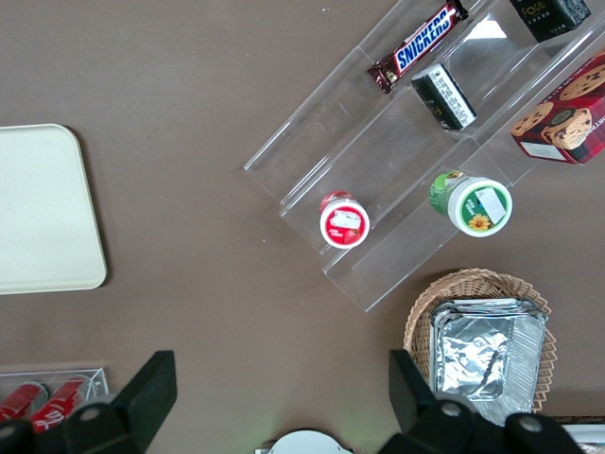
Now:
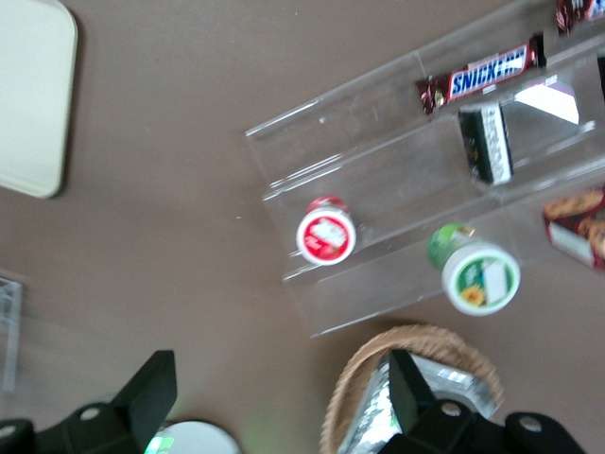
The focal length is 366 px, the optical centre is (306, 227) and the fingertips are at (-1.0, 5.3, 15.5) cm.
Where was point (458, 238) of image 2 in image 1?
[450, 183]
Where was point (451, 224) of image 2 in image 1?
[442, 174]
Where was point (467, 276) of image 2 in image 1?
[468, 209]
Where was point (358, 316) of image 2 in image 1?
[396, 280]
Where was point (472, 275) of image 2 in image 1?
[471, 207]
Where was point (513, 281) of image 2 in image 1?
[506, 197]
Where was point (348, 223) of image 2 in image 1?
[358, 207]
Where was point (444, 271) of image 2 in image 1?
[449, 213]
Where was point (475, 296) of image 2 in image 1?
[481, 222]
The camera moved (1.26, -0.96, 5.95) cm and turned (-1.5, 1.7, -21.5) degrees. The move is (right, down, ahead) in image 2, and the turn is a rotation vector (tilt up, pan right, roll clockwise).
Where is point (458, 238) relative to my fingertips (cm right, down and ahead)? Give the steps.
Match in image 1: (450, 183)
Lens distortion: small
Without the rotation = (450, 183) rotated by (1.5, -1.7, 21.5) degrees = (446, 227)
Parallax in x = 446 − 458 = -12 px
Pixels from centre = 446 − 306 = 140 px
Depth = (focal length × move right − pixels from centre × move ahead) / parallax = (366 × 1.26 − 140 × 5.95) / (-12) = (461.16 − 833) / (-12) = -371.84 / (-12) = 31.0 cm
Right of the camera = (x − centre x) × depth / focal length = (458 − 306) × 31.0 / 366 = 12.9 cm
Down from the camera = (y − centre y) × depth / focal length = (238 − 227) × 31.0 / 366 = 0.9 cm
Offset = (right, down, depth) − fingertips = (12.9, 0.9, 31.0) − (-1.0, 5.3, 15.5) = (13.9, -4.4, 15.5) cm
Between the fingers? no
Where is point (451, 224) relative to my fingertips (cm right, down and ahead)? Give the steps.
Match in image 1: (442, 174)
Lens distortion: small
Without the rotation = (442, 174) rotated by (1.5, -1.7, 21.5) degrees = (442, 216)
Parallax in x = 442 − 451 = -9 px, too small to triangulate
Estimated depth ≈ 35.5 cm
Right of the camera = (x − centre x) × depth / focal length = (451 − 306) × 35.5 / 366 = 14.1 cm
Down from the camera = (y − centre y) × depth / focal length = (224 − 227) × 35.5 / 366 = -0.3 cm
Offset = (right, down, depth) − fingertips = (14.1, -0.3, 35.5) − (-1.0, 5.3, 15.5) = (15.1, -5.6, 20.0) cm
Between the fingers? no
